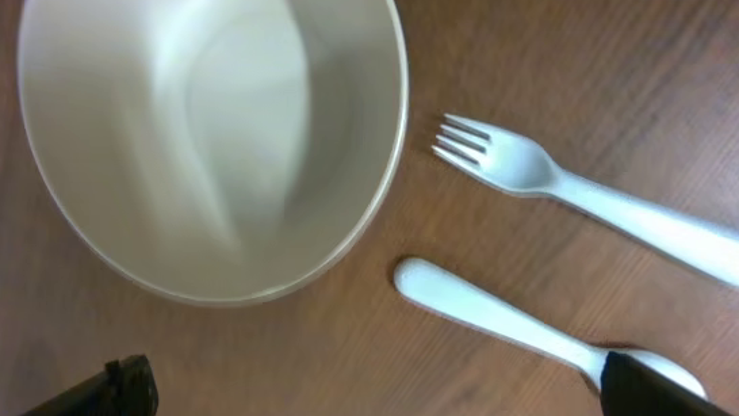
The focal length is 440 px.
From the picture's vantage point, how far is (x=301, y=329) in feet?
0.823

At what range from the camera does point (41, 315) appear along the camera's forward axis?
294 mm

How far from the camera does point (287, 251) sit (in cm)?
21.1

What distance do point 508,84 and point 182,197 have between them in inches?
7.11

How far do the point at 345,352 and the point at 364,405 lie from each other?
0.110 ft

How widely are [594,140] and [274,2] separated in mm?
170

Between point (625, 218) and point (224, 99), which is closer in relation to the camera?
point (625, 218)

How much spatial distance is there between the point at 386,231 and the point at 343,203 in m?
0.030

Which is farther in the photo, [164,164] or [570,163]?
[164,164]

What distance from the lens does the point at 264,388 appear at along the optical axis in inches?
10.35

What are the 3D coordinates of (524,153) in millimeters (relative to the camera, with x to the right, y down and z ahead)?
(71, -25, 203)

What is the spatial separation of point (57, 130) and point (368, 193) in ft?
0.485

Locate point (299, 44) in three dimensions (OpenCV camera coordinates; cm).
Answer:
(-3.5, -8.3, 22.3)

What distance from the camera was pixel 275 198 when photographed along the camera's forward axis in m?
0.240

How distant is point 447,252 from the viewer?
0.740ft

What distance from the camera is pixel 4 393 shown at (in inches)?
12.37

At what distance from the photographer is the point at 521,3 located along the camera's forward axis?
0.200 m

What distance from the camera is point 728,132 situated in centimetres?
19.0

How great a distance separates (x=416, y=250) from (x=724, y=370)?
0.513ft

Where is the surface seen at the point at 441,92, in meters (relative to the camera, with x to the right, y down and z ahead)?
(0.035, -0.055, 0.214)
